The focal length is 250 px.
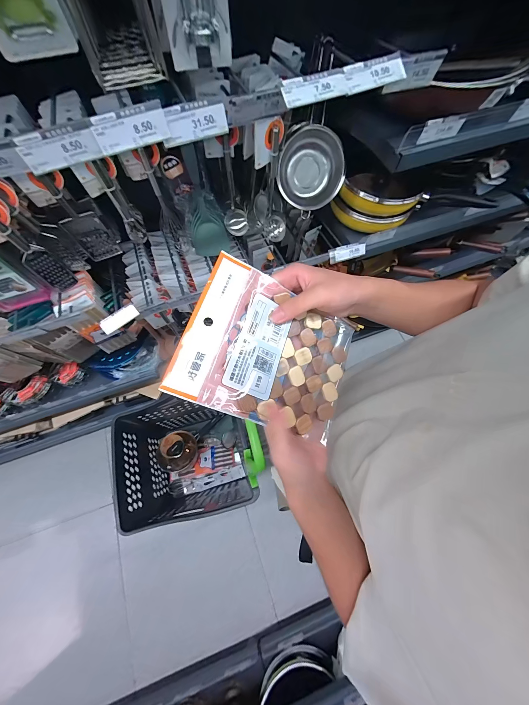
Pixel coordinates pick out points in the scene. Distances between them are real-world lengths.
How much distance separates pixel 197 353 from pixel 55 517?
63.76 inches

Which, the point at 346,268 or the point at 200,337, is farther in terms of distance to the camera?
the point at 346,268

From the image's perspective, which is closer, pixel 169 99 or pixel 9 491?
pixel 169 99

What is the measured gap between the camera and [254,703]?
0.924 metres

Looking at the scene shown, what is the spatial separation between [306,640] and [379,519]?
1.227 m

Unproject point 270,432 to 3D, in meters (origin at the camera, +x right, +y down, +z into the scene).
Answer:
(0.006, 0.079, 0.248)

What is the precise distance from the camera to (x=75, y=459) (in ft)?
4.735

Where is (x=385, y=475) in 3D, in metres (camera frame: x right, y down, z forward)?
(0.113, 0.114, 0.233)

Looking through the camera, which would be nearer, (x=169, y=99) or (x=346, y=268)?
(x=169, y=99)

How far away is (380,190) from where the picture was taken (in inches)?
31.30

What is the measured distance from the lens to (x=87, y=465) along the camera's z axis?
1410 mm

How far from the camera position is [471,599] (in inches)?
5.97

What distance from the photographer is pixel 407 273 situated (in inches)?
41.58

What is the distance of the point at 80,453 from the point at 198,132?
1.724 meters

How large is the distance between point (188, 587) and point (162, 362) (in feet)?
3.547

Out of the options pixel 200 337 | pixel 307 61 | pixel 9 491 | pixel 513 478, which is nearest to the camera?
pixel 513 478

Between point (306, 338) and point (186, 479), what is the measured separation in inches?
46.32

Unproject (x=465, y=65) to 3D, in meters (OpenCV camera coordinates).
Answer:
(0.414, -0.590, 0.516)

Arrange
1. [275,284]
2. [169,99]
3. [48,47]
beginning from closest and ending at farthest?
[275,284], [48,47], [169,99]

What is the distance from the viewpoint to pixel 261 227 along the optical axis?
0.787 meters

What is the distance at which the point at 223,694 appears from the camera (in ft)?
3.102

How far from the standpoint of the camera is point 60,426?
1186mm

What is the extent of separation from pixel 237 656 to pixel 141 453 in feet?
2.919
